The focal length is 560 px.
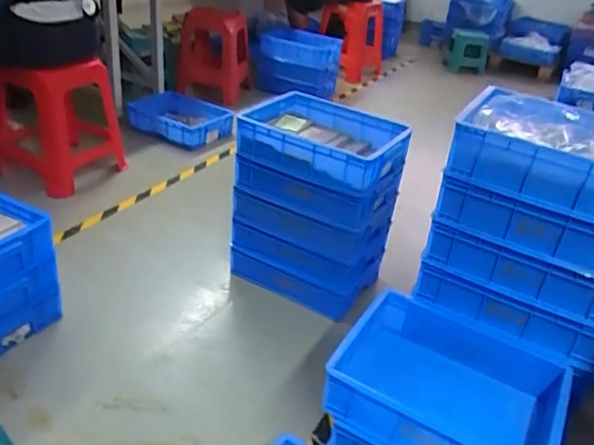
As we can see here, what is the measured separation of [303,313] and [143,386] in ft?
1.63

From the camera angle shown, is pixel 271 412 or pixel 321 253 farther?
pixel 321 253

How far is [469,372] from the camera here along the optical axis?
1.18m

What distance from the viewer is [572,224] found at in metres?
0.96

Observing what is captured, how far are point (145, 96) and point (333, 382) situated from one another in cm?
208.8

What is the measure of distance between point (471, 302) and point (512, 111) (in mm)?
402

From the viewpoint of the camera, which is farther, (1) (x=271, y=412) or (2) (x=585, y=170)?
(1) (x=271, y=412)

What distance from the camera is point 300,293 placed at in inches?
63.35

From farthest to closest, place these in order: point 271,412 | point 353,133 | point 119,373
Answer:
point 353,133 → point 119,373 → point 271,412

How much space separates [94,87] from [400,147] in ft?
3.97

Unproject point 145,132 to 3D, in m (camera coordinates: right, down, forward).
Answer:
(-0.666, -0.397, 2.487)

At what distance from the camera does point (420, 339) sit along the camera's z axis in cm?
122.1

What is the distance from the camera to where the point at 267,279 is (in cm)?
163.6

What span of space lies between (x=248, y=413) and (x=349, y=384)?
42.2cm

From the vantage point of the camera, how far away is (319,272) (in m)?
1.53

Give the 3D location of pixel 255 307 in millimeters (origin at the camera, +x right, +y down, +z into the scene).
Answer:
(-128, 262, 1736)

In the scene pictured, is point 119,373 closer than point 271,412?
No

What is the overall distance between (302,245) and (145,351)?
49.9 centimetres

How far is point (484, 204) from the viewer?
1.04 m

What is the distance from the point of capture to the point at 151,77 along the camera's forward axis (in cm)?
273.7

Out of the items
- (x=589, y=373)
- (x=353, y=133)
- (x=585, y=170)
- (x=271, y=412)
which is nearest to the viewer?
(x=585, y=170)

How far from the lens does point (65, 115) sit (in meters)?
1.84

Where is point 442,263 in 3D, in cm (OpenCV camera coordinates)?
(30.3, 8.6, 115.6)
